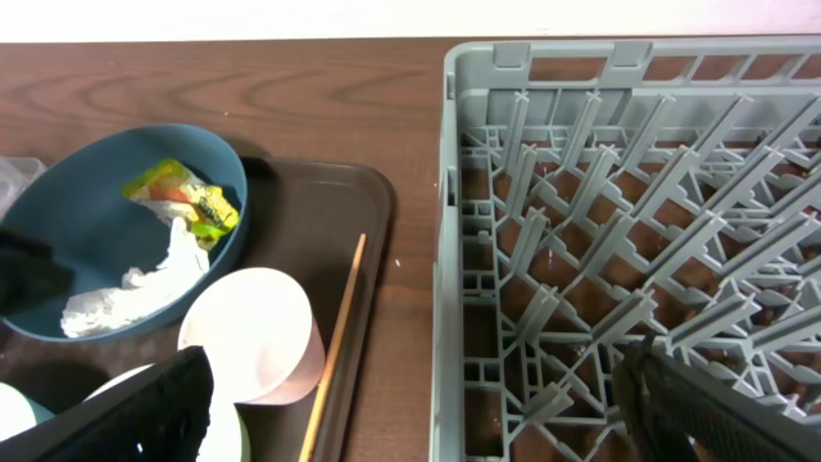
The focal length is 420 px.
Prompt: Which side of the gripper, left or right, faces toward the pinkish-white cup located at (249,321) in the camera image?
[A] right [B] left
Response: B

Prompt: Is the pinkish-white cup located at (249,321)'s pixel x-coordinate greater than half the image width?
[A] no [B] yes
Response: A

Prompt: When listing objects in order starting from the image's right edge, does the chopstick located at (317,411) come before or after the gripper?
[A] after [B] before
Response: A

